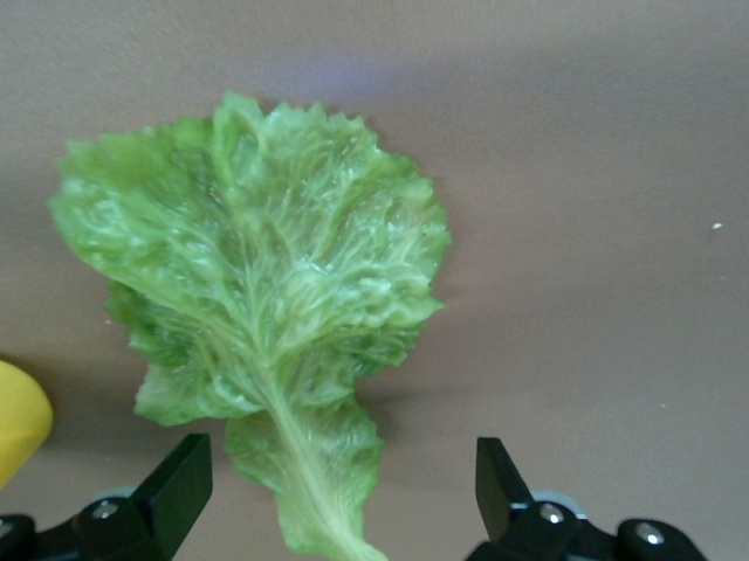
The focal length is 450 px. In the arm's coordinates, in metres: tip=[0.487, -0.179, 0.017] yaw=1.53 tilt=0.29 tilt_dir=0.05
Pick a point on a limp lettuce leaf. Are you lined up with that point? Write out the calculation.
Limp lettuce leaf: pixel (263, 310)
Where the gripper would land: (347, 438)
Offset right in the image ≈ -0.022 m
Offset up in the image ≈ 0.057 m
Image right, in the arm's axes = (cos(yaw), sin(yaw)) = (cos(1.53), sin(1.53)) = (0.041, 0.999)
Image up, in the arm's axes = (-sin(yaw), cos(yaw)) = (-0.999, 0.041)
Move = offset right · image right + offset up · image up = -0.022 · (0.041, 0.999) + 0.057 · (-0.999, 0.041) = (-0.058, -0.020) m
Target = tip + move = (0.487, -0.179) + (-0.058, -0.020) = (0.429, -0.199) m
Distance to move = √((-0.058)² + (-0.020)²) = 0.061 m
Lined up (within 0.02 m)? 0.061 ≥ 0.02, so no
